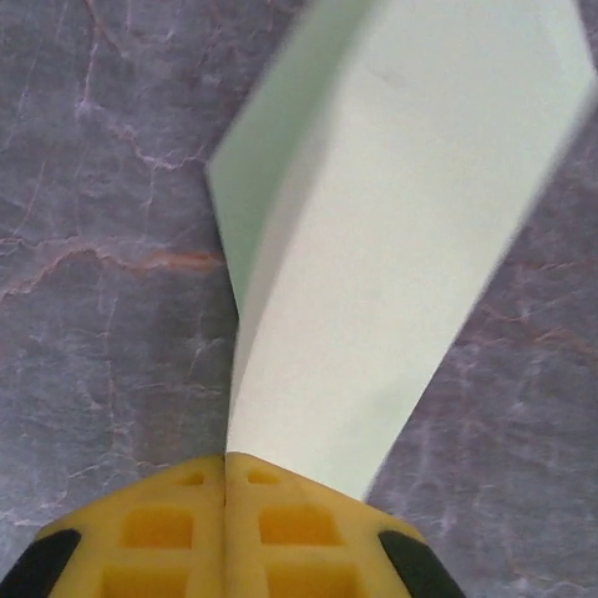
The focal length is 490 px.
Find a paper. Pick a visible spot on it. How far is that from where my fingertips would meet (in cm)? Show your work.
Where the fingertips would meet: at (230, 478), depth ≈ 9.3 cm
Paper: at (385, 165), depth ≈ 14.1 cm
Forward = object depth - fingertip depth = 14.1 - 9.3 = 4.8 cm
Right of the fingertips ≈ 4.5 cm
Down from the fingertips ≈ -7.3 cm
Total distance = √(forward² + right² + down²) = √(4.8² + 4.5² + (-7.3)²) = 9.8 cm
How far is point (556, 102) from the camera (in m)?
0.17
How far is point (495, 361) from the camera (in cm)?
16.4
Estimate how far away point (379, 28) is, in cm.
14.3
